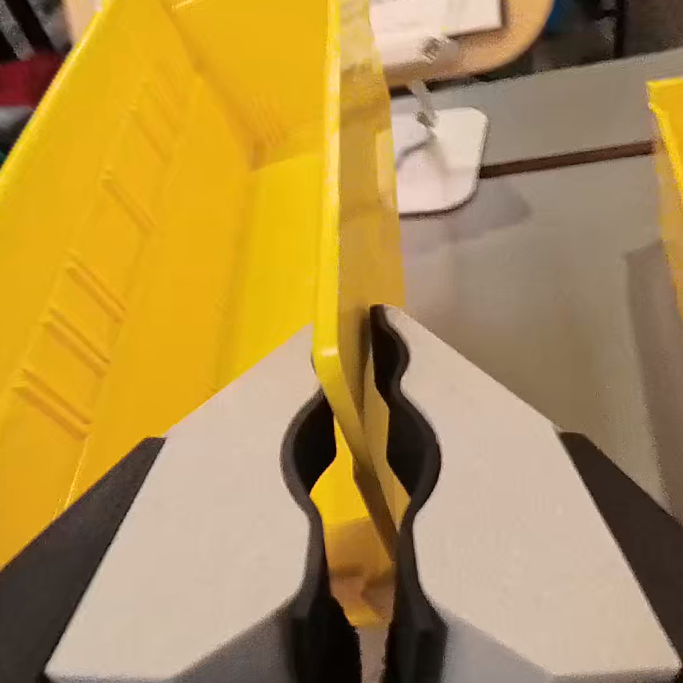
Seen from the camera, the surface at (554, 133) lies at a depth of 56.5 cm.
The estimated depth of the surface at (203, 447) from the camera is 9.3 cm.
The range from the camera to the surface at (135, 543) is 7.8 cm.
The actual distance between the surface at (492, 661) and the surface at (554, 133) is close to 57.1 cm.
For the surface at (492, 661) versus the surface at (80, 355), the deeper object is the surface at (80, 355).
Measured from the camera, the surface at (273, 143) is 35.6 cm away.
The surface at (299, 532) has a depth from the camera of 7.8 cm.
The surface at (273, 143) and the surface at (80, 355) sit about 19.9 cm from each other.
